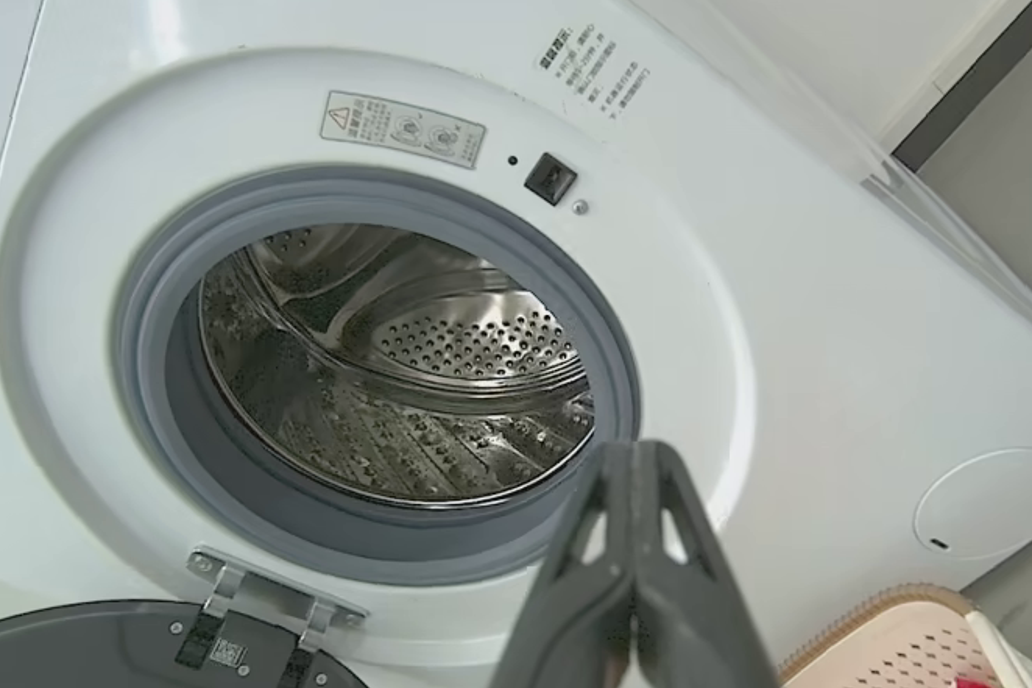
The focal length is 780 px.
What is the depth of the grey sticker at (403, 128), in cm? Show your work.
Real span ≈ 8.1 cm
Opposite edges: (325, 112), (480, 144)
Span in the image = √((480 − 325)² + (144 − 112)²) = 158 px
Depth = focal length × real span ÷ span in the image = 780 × 8.1 ÷ 158 = 40.0 cm
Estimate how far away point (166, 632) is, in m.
0.559
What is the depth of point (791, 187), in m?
0.412
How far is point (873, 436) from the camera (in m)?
0.520
